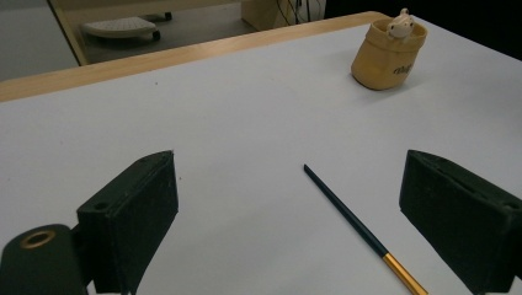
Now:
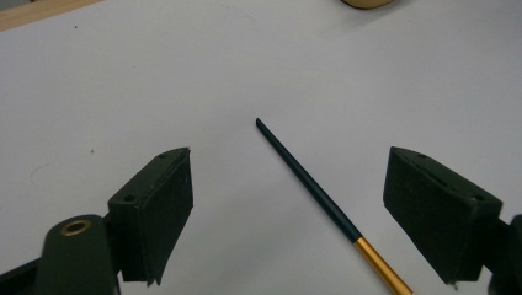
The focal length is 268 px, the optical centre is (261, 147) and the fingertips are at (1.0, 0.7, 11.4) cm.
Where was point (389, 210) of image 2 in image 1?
[407, 215]
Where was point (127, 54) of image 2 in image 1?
[197, 107]
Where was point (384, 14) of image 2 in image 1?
[391, 94]
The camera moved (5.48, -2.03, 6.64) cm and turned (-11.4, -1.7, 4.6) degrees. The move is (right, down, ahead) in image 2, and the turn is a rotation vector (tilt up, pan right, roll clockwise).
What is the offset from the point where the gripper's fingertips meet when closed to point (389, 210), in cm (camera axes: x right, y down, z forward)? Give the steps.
In image 1: (407, 215)
Lens distortion: small
Without the rotation = (407, 215) rotated by (11.4, 1.7, -4.6) degrees = (416, 149)
Parallax in y = 149 - 210 = -61 px
Pixels from centre = 149 - 147 = 2 px
Depth = (focal length · move down - pixels from centre · move ahead) / parallax = (268 · (-2.03) - 2 · 6.64) / (-61) = (-544.04 - 13.28) / (-61) = -557.32 / (-61) = 9.1 cm
Right of the camera = (x - centre x) · depth / focal length = (389 - 261) · 9.1 / 268 = 4.3 cm
Down from the camera = (y - centre y) · depth / focal length = (210 - 147) · 9.1 / 268 = 2.1 cm
From the fingertips = (right, down, depth) - fingertips = (4.3, 2.1, 9.1) - (1.0, 0.7, 11.4) = (3.3, 1.4, -2.3) cm
Between the fingers? maybe
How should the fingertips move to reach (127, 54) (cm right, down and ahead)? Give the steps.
In image 1: (197, 107)
Lens distortion: small
Without the rotation = (197, 107) rotated by (11.4, 1.7, -4.6) degrees = (197, 56)
Parallax in x = 197 - 127 = 70 px
Pixels from centre = 197 - 261 = -64 px
Depth = (focal length · move right - pixels from centre · move ahead) / parallax = (268 · 5.48 - (-64) · 6.64) / 70 = (1468.64 - (-424.96)) / 70 = 1893.6 / 70 = 27.1 cm
Right of the camera ≈ -13.7 cm
Down from the camera ≈ -9.5 cm
From the fingertips = (right, down, depth) - fingertips = (-13.7, -9.5, 27.1) - (1.0, 0.7, 11.4) = (-14.7, -10.2, 15.7) cm
Between the fingers? no
